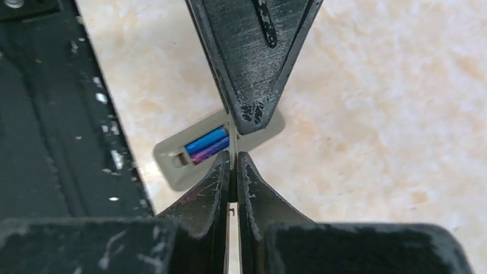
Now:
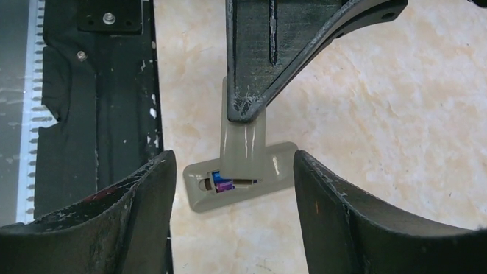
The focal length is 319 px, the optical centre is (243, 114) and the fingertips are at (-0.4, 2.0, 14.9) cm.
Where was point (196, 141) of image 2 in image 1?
[159, 116]
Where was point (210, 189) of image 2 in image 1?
[186, 164]
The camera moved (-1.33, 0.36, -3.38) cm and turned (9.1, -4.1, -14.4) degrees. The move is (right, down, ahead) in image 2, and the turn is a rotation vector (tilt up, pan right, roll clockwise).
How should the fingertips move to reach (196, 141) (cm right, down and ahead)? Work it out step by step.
In image 1: (159, 116)
Lens distortion: small
With the camera's turn undone = (159, 116) rotated by (-9.1, 4.1, 14.4) degrees = (178, 148)
Shift in x = 178 - 196 = -18 px
Pixels from centre = 178 - 243 = -65 px
Depth = (focal length * move right - pixels from centre * move ahead) / shift = (319 * (-1.33) - (-65) * (-3.38)) / (-18) = (-424.27 - 219.7) / (-18) = -643.97 / (-18) = 35.8 cm
Right of the camera = (x - centre x) * depth / focal length = (196 - 243) * 35.8 / 319 = -5.3 cm
Down from the camera = (y - centre y) * depth / focal length = (141 - 114) * 35.8 / 319 = 3.0 cm
Offset = (right, down, depth) - fingertips = (-5.3, 3.0, 35.8) - (-0.4, 2.0, 14.9) = (-4.9, 1.0, 20.9) cm
If I closed now, would that point be between the fingertips? no
